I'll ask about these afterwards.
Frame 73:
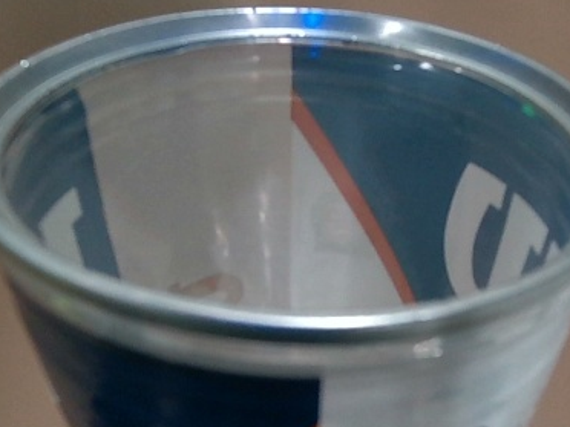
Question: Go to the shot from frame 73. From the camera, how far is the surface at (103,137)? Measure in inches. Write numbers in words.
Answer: Six inches

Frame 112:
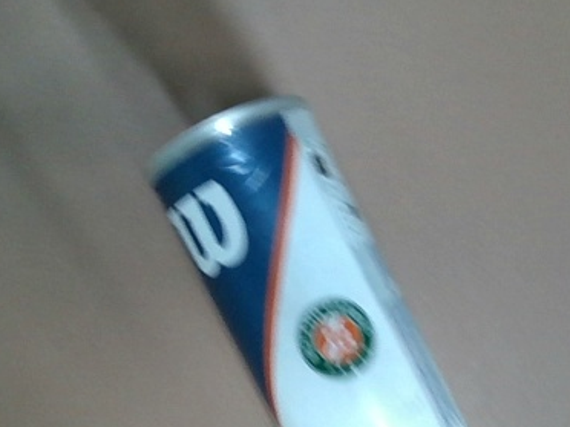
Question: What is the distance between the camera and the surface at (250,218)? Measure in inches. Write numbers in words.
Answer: Nine inches

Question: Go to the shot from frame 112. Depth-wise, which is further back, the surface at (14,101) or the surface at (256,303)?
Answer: The surface at (14,101)

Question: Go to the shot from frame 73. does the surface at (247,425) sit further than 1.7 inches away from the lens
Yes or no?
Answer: Yes

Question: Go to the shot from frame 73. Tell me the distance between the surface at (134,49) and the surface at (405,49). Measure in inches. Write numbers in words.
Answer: Three inches

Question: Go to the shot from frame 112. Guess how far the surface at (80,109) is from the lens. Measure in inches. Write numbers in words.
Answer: Twelve inches

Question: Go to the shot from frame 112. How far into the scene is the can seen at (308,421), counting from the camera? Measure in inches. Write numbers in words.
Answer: Nine inches

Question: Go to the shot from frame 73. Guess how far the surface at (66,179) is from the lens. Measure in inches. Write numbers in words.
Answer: Six inches

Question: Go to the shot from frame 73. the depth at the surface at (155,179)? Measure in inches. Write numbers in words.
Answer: Seven inches

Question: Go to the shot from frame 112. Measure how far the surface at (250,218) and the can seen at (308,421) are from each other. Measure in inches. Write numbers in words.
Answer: Three inches

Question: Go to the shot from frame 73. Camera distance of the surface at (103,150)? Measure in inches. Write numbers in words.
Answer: Six inches

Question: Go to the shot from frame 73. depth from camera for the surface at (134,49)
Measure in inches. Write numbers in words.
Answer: Seven inches

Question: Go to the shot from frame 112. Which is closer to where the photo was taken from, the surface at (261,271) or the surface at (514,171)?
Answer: The surface at (261,271)

